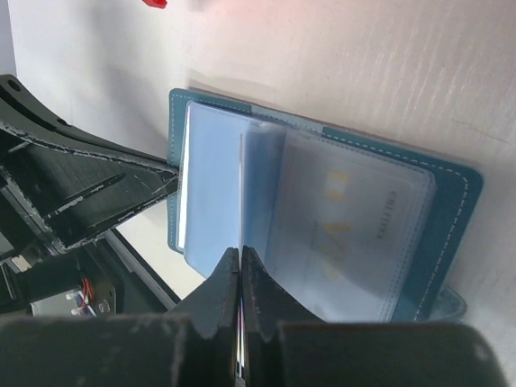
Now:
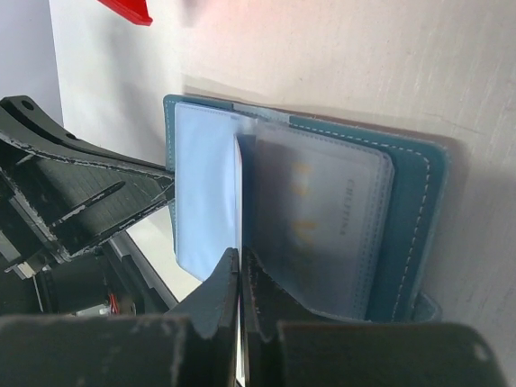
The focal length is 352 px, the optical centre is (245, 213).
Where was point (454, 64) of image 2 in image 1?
[498, 94]
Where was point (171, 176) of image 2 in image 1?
[173, 170]
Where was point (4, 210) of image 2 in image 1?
out of view
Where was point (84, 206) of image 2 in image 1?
[81, 198]
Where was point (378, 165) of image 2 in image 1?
[423, 181]
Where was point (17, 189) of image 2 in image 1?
[10, 178]
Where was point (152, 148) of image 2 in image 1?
[145, 136]
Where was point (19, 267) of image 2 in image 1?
[13, 261]
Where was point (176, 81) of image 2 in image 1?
[178, 70]
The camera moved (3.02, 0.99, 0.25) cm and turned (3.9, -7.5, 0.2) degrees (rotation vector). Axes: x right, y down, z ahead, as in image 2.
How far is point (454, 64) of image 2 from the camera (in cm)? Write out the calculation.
In image 1: (498, 94)
Lens distortion: small
Corrected for the turn = (498, 94) rotated by (-3.9, 7.5, -0.2) degrees = (568, 107)
Shift in x = 568 - 454 = 114 px
Pixels from centre = 568 - 245 = 323 px
Depth = (focal length * move right - pixels from centre * move ahead) / shift = (352 * 3.02 - 323 * 0.25) / 114 = (1063.04 - 80.75) / 114 = 982.29 / 114 = 8.6 cm
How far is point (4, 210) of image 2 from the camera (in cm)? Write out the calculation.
In image 1: out of view, so can't triangulate
Depth by eye: about 19.4 cm
